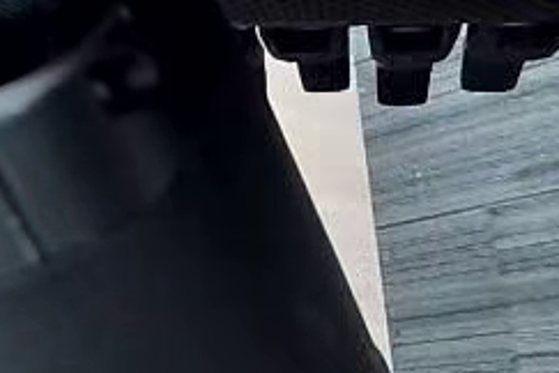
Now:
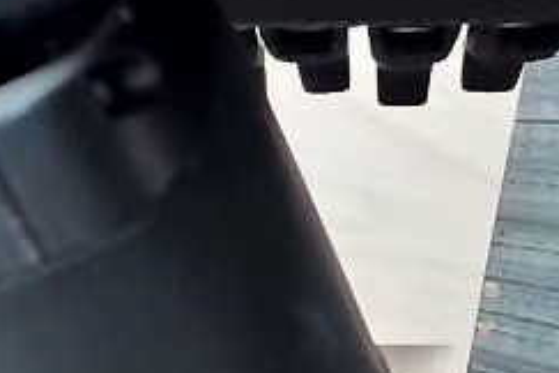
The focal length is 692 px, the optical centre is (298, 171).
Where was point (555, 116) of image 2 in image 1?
[406, 217]
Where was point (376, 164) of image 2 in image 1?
hidden
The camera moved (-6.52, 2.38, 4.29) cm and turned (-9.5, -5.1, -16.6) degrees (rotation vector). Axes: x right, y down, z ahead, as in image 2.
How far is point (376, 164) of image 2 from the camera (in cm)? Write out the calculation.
In image 1: hidden, so can't triangulate
Depth ≈ 43.1 cm
